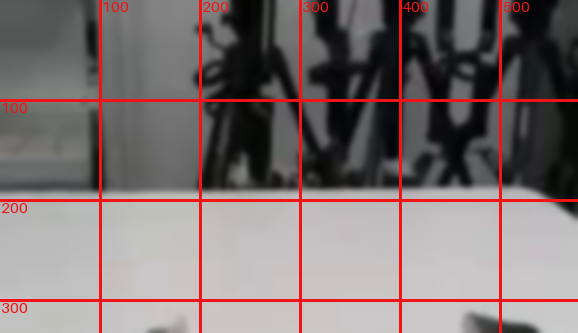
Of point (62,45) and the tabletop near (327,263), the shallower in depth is the tabletop near (327,263).
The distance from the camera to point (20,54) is 1387 millimeters.
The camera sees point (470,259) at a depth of 580 millimeters.
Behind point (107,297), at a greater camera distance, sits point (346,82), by 714 millimeters.
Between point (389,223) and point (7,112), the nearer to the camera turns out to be point (389,223).
